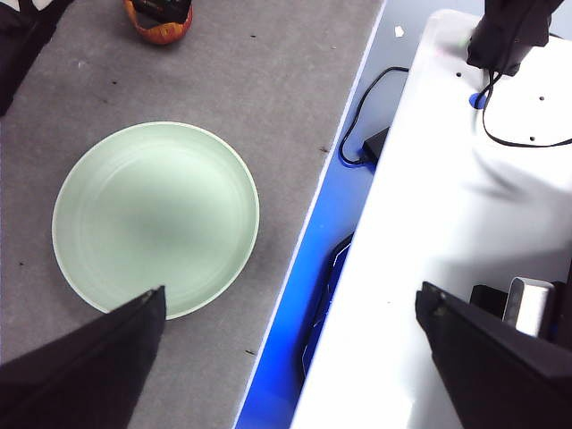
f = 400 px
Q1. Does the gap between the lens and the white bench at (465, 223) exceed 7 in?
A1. Yes

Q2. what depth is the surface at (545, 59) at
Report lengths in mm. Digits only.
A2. 455

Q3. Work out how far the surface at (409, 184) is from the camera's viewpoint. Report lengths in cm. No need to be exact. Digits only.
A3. 42

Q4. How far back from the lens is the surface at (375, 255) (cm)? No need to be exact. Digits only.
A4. 41

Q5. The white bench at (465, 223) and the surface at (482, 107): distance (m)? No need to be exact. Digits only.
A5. 0.13

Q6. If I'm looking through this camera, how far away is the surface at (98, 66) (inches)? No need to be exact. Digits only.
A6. 19

